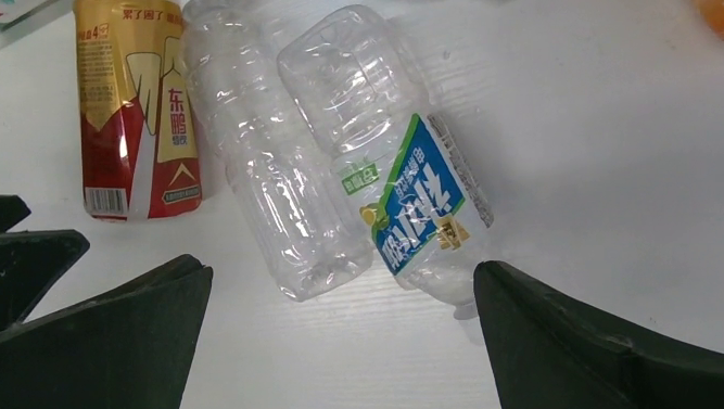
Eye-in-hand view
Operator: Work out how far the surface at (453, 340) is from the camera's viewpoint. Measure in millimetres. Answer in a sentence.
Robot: The range from the camera to the surface at (453, 340) is 314 mm.
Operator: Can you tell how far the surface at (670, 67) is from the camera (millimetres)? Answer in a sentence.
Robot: From where the picture was taken, the surface at (670, 67) is about 254 mm away.
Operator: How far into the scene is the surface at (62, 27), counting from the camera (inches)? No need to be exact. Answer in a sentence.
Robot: The surface at (62, 27) lies at roughly 14 in from the camera.
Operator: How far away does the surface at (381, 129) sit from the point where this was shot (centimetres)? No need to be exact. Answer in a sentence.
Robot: Seen from the camera, the surface at (381, 129) lies at a depth of 24 cm.
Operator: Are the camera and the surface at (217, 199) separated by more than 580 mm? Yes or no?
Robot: No
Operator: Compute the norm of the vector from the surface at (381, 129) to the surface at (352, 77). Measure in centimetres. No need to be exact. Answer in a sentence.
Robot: Measured point to point, the surface at (381, 129) and the surface at (352, 77) are 3 cm apart.
